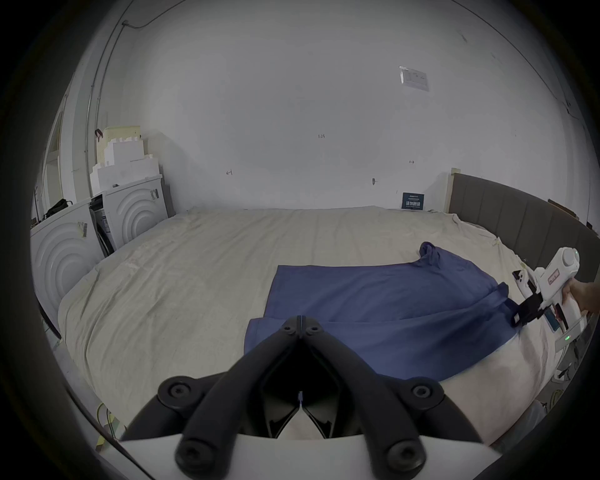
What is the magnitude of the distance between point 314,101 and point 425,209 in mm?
1047

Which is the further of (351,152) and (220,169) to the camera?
(220,169)

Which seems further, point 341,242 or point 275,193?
point 275,193

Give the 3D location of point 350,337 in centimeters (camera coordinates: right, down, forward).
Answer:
(9.0, 17.5, 28.1)

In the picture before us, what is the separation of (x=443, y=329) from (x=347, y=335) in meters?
0.210

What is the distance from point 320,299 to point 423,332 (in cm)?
23.3

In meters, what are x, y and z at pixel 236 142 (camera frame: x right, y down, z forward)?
(-0.433, -0.662, 1.028)

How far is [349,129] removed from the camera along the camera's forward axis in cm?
92.7

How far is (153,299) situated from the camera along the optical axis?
348 millimetres

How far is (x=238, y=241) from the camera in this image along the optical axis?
2.143 feet

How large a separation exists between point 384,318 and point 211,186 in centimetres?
132.6

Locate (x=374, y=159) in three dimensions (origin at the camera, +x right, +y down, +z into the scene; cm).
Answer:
(46.9, -51.4, 98.5)

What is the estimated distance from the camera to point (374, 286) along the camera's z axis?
1.311 ft

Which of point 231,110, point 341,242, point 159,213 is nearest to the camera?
point 341,242

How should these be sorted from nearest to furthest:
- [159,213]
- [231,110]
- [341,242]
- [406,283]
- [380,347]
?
[380,347], [406,283], [341,242], [231,110], [159,213]

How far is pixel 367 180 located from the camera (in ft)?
3.437

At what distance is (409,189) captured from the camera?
102.8cm

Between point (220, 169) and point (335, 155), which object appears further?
point (220, 169)

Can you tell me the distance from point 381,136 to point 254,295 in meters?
1.124

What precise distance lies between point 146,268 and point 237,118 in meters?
1.043

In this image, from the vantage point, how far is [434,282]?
15.06 inches

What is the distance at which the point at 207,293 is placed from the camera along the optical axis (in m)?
0.388

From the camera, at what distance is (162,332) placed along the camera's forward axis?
0.267 m
